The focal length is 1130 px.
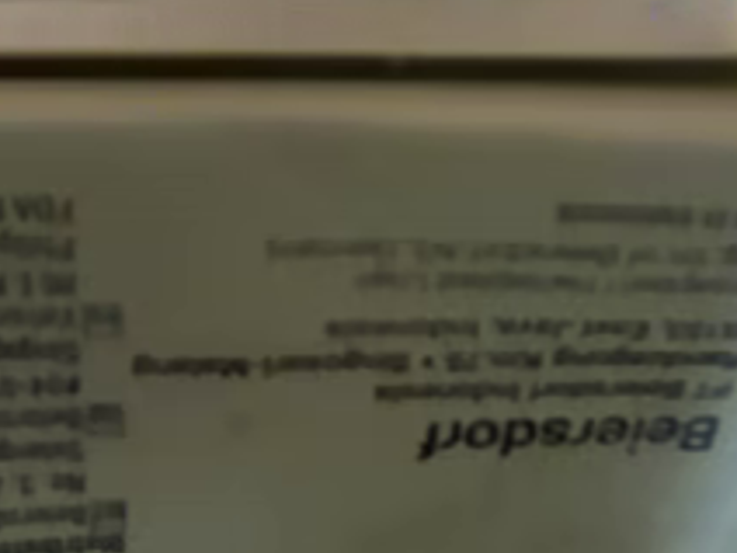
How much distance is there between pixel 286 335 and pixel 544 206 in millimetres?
14

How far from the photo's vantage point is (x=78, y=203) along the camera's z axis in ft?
0.171

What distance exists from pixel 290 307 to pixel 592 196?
0.61 inches

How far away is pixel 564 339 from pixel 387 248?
0.42 inches

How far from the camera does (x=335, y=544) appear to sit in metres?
0.061

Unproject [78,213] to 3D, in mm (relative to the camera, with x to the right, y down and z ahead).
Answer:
(-14, -3, 52)

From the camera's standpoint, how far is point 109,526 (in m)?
0.058

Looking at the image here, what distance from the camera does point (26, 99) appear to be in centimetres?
5.1

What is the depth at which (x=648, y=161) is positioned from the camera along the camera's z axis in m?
0.057

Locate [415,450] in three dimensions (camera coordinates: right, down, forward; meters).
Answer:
(0.002, 0.009, 0.060)

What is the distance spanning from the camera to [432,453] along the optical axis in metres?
0.060

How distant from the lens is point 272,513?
0.060 metres

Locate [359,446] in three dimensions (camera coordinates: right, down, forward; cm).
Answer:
(-0.1, 0.9, 5.9)

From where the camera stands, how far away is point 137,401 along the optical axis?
0.184ft

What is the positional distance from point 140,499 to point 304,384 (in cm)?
1.1

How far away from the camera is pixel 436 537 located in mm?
62

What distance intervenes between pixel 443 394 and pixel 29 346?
0.070 feet
